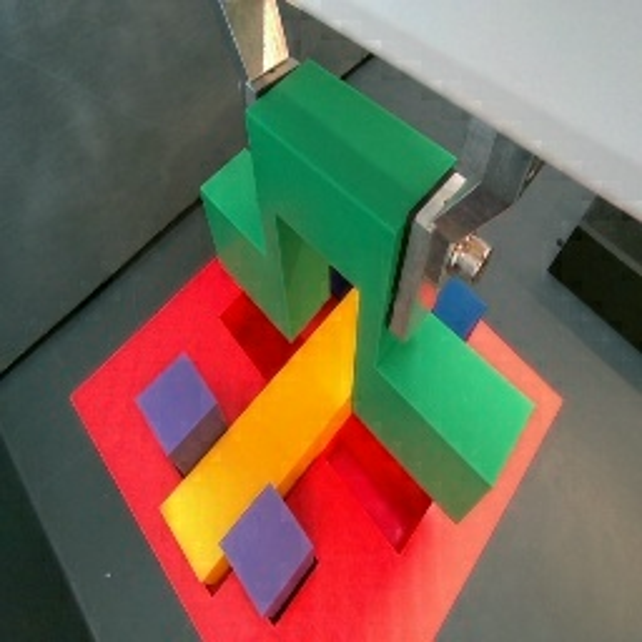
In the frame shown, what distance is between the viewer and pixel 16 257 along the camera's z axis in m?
0.31

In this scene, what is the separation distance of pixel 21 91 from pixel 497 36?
35.9cm

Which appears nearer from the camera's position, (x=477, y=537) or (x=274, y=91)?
(x=274, y=91)

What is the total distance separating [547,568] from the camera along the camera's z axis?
26.6cm

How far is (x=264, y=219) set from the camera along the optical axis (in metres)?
0.16

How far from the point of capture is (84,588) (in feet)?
0.85

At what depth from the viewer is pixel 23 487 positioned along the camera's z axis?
0.28 meters

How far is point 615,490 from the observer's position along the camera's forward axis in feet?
0.94

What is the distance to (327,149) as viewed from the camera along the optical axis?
4.91 inches

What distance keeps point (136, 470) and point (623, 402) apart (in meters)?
0.36

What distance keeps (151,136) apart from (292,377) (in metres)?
0.23

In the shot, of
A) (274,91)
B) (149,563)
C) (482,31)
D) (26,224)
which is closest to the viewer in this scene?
(482,31)

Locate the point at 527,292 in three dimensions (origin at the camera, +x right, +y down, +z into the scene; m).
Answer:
(0.192, -0.021, 0.350)

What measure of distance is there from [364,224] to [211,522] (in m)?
0.14

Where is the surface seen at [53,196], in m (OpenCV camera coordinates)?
(-0.211, -0.077, 0.316)

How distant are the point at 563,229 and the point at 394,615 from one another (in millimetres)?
320

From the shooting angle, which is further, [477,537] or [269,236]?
[477,537]

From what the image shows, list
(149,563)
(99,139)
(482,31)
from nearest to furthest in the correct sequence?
(482,31) → (149,563) → (99,139)

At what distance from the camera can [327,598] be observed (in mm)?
211

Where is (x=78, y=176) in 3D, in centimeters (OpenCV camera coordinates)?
(-19.5, -9.2, 32.4)

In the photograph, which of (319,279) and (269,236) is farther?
(319,279)

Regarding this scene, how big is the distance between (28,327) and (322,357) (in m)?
0.25

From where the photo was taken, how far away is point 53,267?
32.2 centimetres
